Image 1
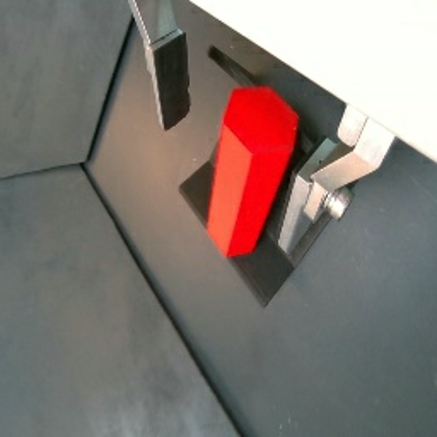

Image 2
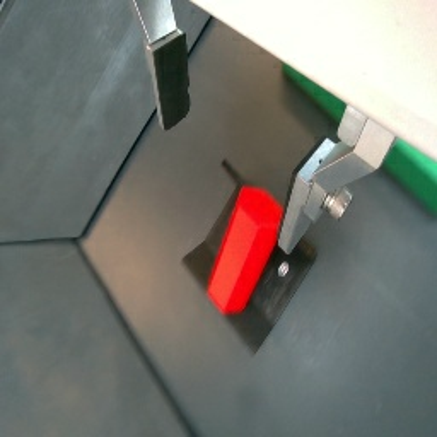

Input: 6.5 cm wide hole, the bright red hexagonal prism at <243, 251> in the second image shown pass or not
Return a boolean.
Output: true
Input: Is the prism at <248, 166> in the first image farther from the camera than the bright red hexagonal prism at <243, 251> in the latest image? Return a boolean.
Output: false
